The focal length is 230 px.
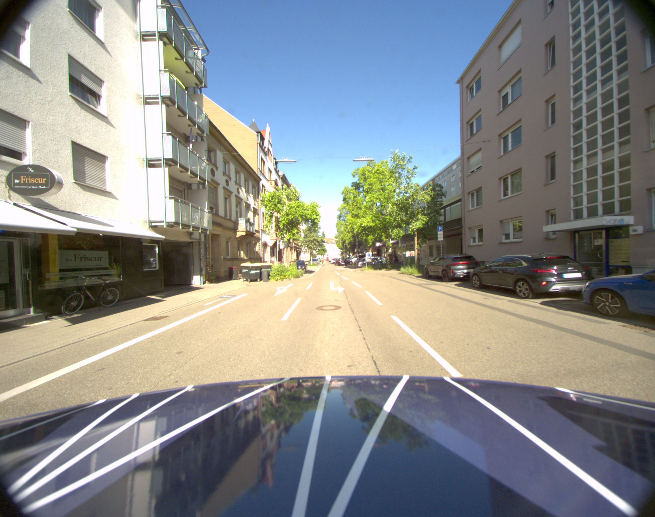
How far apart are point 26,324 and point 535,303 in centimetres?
1474

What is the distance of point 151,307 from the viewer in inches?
349

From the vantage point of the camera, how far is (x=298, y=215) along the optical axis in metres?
18.2

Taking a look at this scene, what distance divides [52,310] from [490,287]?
1512 centimetres

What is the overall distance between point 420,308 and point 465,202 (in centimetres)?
1521

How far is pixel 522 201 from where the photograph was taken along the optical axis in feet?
42.6

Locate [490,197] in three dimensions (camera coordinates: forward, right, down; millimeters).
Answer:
(15639, 10968, -4303)

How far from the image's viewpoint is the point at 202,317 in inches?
286

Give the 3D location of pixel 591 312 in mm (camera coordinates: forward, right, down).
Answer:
(6254, 7136, 1399)

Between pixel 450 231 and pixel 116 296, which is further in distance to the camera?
pixel 450 231

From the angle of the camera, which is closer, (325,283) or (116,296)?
(116,296)

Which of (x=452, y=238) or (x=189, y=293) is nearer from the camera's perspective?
(x=189, y=293)

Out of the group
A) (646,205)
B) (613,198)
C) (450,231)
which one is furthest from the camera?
(450,231)

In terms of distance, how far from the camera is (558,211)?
35.8ft

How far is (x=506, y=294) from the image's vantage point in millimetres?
9299

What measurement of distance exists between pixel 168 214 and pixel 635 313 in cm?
1490

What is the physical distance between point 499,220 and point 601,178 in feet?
18.3

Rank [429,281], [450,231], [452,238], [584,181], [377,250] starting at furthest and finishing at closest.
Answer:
[377,250], [452,238], [450,231], [429,281], [584,181]

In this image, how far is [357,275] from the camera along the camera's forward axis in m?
21.2

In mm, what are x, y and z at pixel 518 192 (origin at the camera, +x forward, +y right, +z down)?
(13545, 11194, -4024)

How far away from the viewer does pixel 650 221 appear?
7879 mm

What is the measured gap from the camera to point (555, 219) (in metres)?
11.5

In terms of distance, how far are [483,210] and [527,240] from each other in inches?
171
